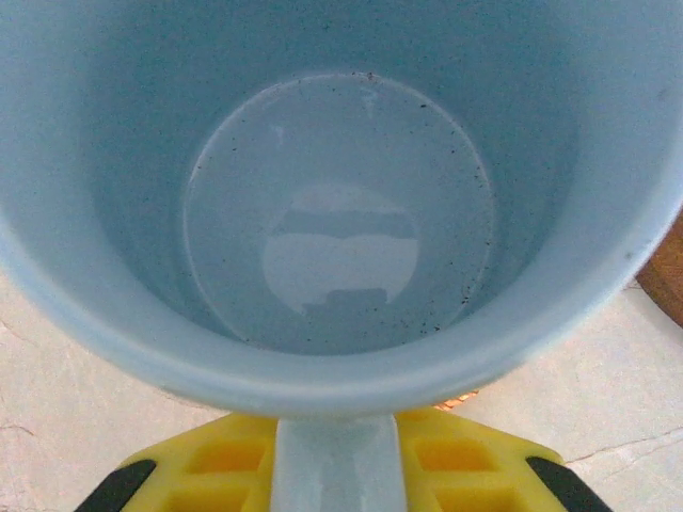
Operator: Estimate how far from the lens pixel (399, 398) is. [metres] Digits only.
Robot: 0.044
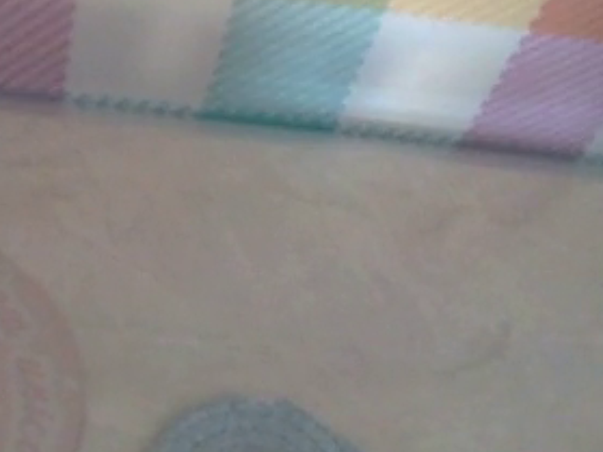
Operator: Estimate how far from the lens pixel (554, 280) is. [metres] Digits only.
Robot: 0.515
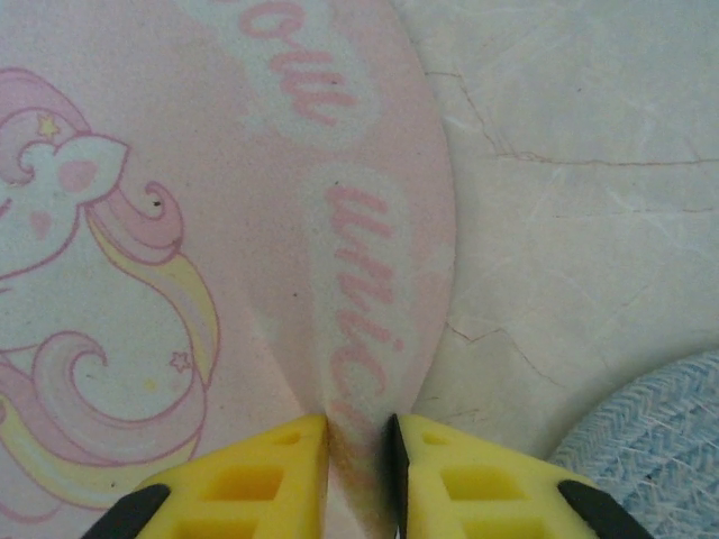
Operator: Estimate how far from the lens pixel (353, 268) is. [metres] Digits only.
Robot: 0.095
